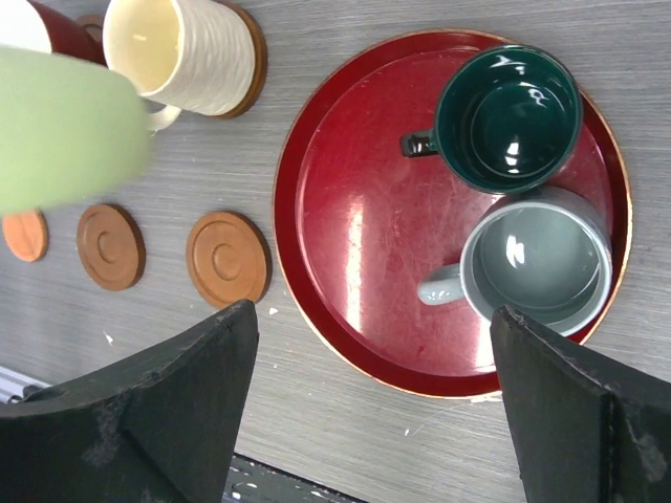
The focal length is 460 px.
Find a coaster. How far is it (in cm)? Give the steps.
Pixel: (108, 235)
Opposite edges: (100, 204), (120, 289)
Size in the image = sqrt((120 - 100)^2 + (289 - 204)^2) = 87 px
Physical size: about 10.6 cm
Depth = focal length * physical size / size in the image = 460 * 10.6 / 87 = 56.0 cm
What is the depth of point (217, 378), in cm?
11.2
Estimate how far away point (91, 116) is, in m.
0.230
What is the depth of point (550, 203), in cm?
27.4
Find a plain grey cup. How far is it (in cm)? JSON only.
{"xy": [534, 266], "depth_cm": 36.1}
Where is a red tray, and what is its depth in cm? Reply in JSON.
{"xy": [376, 214], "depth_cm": 41.5}
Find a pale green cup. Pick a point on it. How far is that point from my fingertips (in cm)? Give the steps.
Where the fingertips would meet: at (373, 312), depth: about 14.9 cm
Pale green cup: at (46, 136), depth: about 21.3 cm
Ahead = object depth - fingertip depth = 21.3 - 14.9 = 6.4 cm
Right of the fingertips: about -15.7 cm
Down from the fingertips: about -7.5 cm
Distance = sqrt(ahead^2 + right^2 + down^2) = sqrt(6.4^2 + (-15.7)^2 + (-7.5)^2) = 18.5 cm
